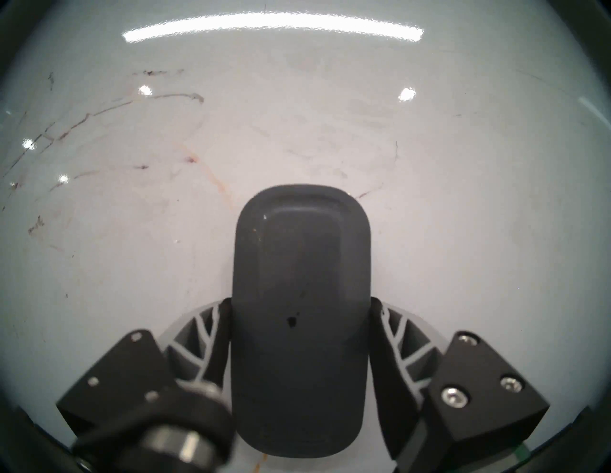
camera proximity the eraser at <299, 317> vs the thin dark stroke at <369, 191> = the eraser
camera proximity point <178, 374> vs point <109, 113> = point <178, 374>
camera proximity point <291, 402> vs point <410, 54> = point <291, 402>
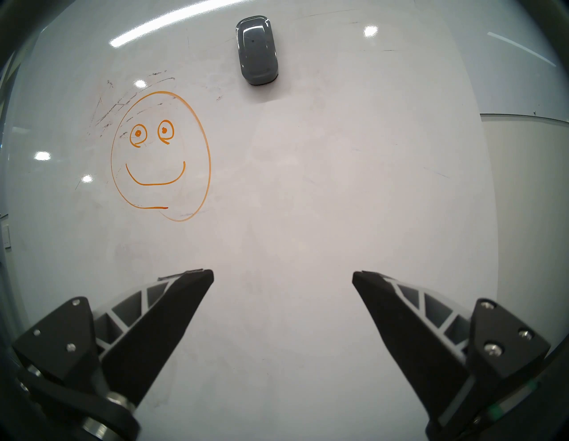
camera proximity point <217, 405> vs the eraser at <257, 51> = the eraser at <257, 51>
